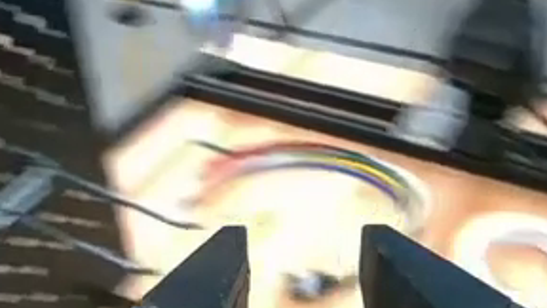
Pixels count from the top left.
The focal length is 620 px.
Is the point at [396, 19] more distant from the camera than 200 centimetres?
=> Yes
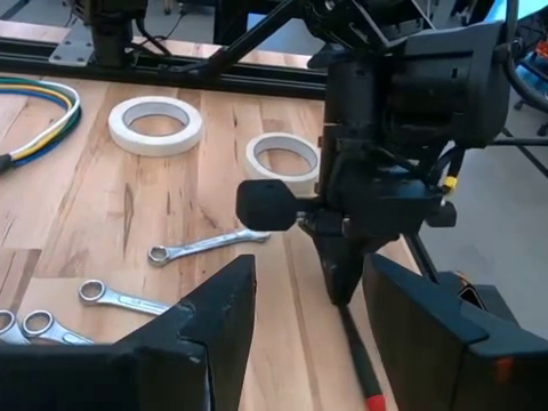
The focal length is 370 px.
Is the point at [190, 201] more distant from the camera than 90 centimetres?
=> No
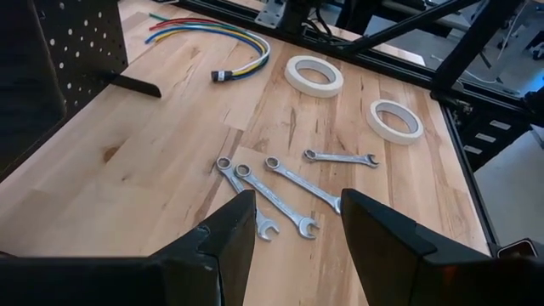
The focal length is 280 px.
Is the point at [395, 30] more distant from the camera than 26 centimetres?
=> Yes
